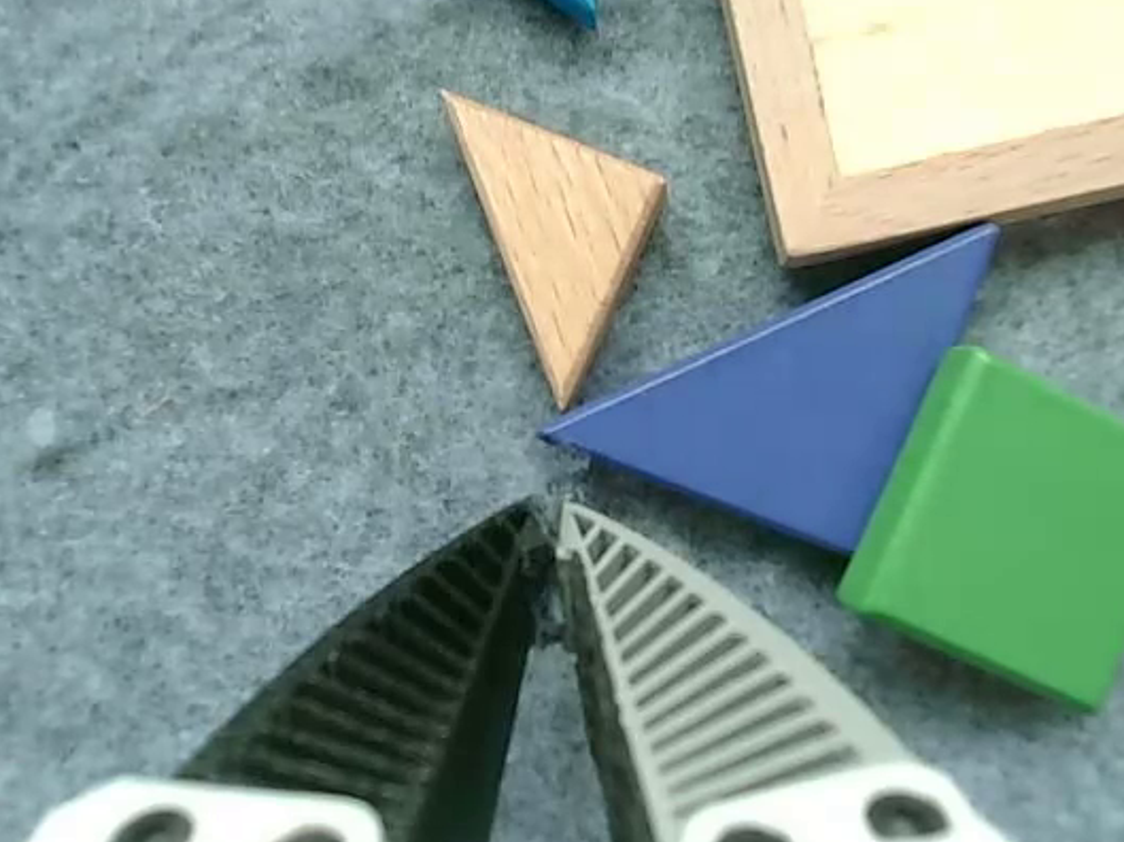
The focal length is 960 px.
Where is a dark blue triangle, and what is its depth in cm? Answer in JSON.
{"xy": [782, 424], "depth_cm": 12.6}
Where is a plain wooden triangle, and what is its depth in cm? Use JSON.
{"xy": [570, 209], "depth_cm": 13.2}
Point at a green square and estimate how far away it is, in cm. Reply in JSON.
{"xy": [1027, 513], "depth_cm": 11.8}
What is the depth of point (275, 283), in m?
0.143
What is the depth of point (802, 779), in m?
0.079
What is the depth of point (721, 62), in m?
0.140
